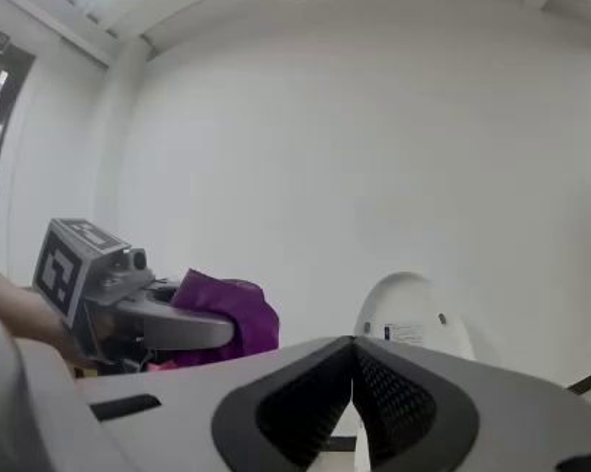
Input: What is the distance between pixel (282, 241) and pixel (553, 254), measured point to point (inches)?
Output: 51.0 in
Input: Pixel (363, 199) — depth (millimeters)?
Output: 859 mm
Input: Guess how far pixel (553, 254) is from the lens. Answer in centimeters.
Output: 58.4 cm
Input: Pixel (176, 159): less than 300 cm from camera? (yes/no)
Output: Yes
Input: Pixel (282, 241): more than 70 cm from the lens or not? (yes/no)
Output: Yes
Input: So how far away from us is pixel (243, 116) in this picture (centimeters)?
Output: 105.1 cm
